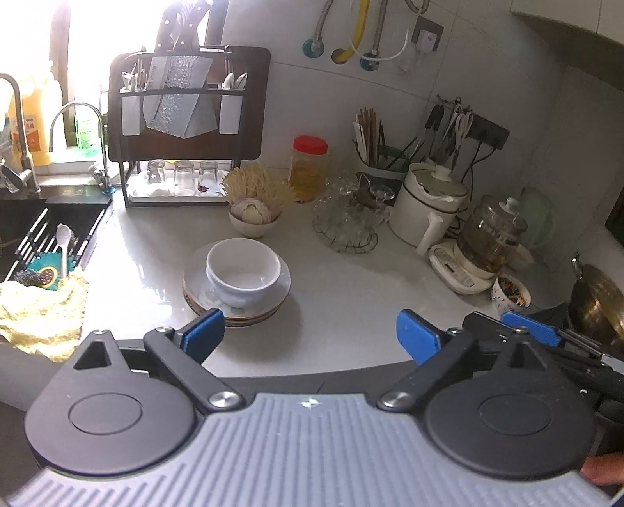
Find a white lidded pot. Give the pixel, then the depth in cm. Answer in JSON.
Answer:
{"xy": [433, 207], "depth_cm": 67.1}

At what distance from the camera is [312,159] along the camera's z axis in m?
0.732

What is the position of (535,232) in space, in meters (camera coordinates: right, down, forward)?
(0.769, -0.044, 0.794)

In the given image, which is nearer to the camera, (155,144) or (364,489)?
(364,489)

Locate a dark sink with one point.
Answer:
[51,226]

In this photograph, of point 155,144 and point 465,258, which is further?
point 465,258

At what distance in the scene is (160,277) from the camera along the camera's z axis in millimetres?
494

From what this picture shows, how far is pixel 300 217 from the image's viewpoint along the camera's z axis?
0.737 meters

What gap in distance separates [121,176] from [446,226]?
81.5 centimetres

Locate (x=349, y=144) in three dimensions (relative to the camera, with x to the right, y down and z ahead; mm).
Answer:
(106, -289, 804)

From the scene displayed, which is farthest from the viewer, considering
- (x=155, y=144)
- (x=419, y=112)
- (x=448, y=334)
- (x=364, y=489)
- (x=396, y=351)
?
(x=419, y=112)

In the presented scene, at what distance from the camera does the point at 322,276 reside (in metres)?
0.597

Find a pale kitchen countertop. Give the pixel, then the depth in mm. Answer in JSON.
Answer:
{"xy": [343, 320], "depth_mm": 521}

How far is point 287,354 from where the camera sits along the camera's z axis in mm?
443

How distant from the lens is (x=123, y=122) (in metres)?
0.486

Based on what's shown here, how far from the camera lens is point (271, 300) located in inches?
17.86

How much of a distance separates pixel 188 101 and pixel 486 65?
0.879 meters

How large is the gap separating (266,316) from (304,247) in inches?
9.37

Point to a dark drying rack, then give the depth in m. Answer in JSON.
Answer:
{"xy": [187, 129], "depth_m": 0.566}

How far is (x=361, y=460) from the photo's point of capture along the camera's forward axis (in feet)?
0.135

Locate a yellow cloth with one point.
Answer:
(39, 312)

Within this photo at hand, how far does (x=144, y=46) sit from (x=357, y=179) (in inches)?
22.77

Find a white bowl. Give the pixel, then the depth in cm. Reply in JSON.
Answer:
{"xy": [244, 269], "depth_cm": 51.8}
